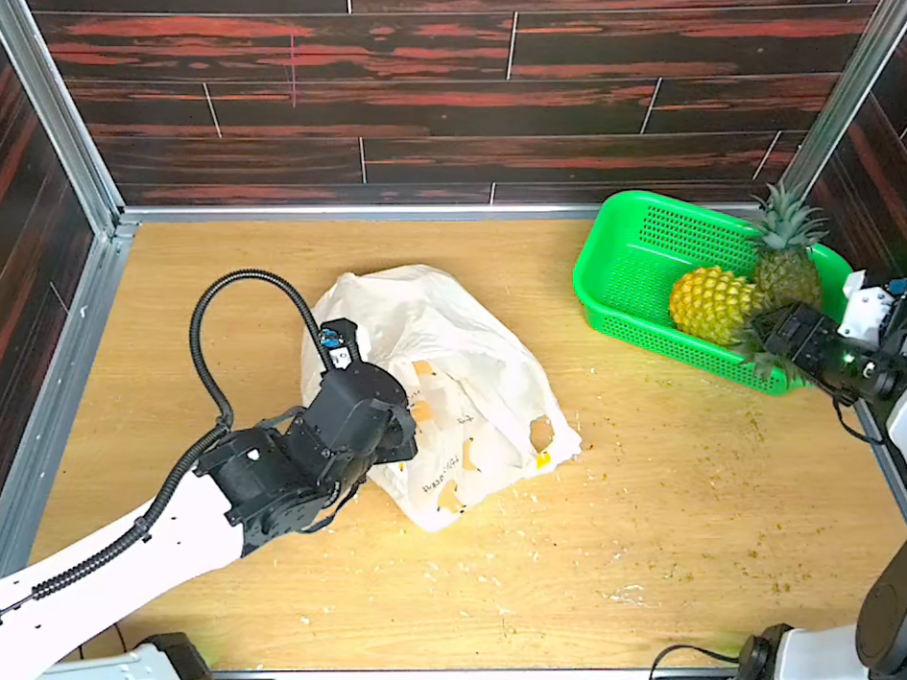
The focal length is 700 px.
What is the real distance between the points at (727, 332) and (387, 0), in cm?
63.5
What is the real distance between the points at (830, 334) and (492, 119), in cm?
56.9
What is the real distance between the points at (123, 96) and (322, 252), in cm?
38.9
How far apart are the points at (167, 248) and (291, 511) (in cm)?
79.4
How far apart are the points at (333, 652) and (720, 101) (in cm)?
94.7
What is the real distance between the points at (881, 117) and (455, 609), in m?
0.90
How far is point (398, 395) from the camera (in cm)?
58.5
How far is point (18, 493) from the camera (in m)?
0.96
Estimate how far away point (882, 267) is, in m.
0.99
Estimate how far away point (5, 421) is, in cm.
96.9
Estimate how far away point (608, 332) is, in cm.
104.2
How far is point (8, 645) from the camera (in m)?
0.42
